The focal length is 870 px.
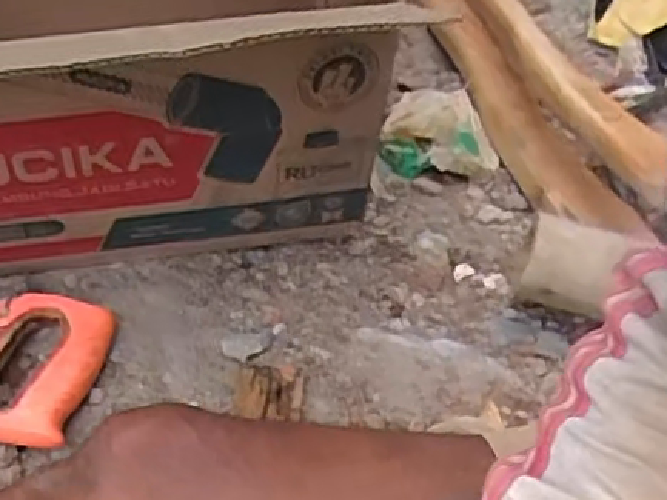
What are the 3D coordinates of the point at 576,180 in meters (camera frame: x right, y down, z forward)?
(0.200, -0.054, 0.774)

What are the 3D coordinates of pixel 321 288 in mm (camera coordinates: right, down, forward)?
(-11, 33, 711)

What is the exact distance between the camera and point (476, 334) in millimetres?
696

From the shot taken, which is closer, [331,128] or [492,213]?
[331,128]

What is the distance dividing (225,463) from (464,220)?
41.1 centimetres

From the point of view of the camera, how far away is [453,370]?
0.665 metres

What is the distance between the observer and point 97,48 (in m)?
0.513

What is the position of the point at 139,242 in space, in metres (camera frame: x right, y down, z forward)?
(-0.150, -0.005, 0.665)

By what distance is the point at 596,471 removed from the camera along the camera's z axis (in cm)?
35.7

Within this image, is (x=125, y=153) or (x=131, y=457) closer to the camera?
(x=131, y=457)

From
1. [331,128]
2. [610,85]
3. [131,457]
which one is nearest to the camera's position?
[131,457]

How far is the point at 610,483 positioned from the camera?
352mm

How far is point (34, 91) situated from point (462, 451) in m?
0.326

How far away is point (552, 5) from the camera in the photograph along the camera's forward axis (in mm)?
1042

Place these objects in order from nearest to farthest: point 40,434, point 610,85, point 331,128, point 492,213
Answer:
point 40,434 < point 331,128 < point 492,213 < point 610,85

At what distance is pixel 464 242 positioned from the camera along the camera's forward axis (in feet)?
2.484

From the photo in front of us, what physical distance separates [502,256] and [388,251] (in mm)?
94

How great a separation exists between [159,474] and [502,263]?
16.22 inches

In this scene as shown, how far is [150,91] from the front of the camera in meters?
0.548

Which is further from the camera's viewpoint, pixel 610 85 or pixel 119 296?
pixel 610 85

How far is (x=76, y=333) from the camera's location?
0.591 m

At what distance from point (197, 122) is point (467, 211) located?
0.961 feet

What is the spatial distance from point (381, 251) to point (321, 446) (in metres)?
0.329
